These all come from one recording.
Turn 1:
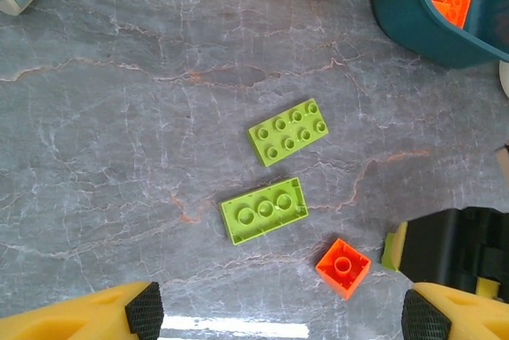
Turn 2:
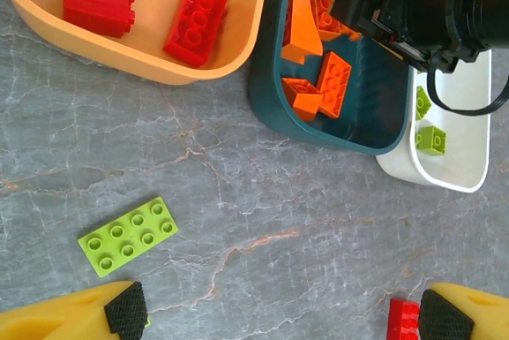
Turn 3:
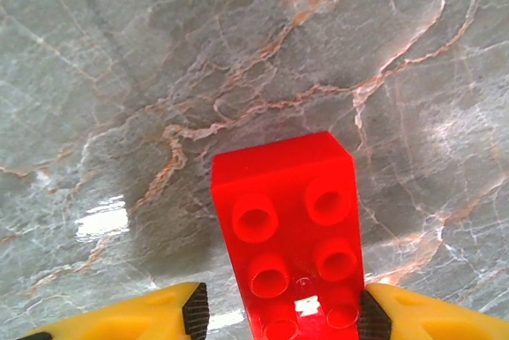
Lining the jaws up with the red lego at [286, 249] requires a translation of 0.1 cm to the right and 2.1 cm up.
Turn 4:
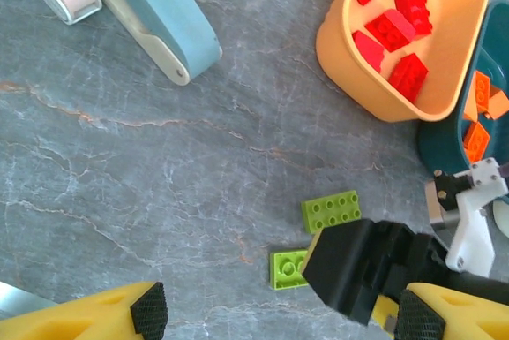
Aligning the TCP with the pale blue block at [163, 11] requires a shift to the left.
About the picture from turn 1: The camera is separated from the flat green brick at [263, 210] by 25.9 cm.
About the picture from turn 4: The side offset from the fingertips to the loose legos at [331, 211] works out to 4.8 cm to the right.
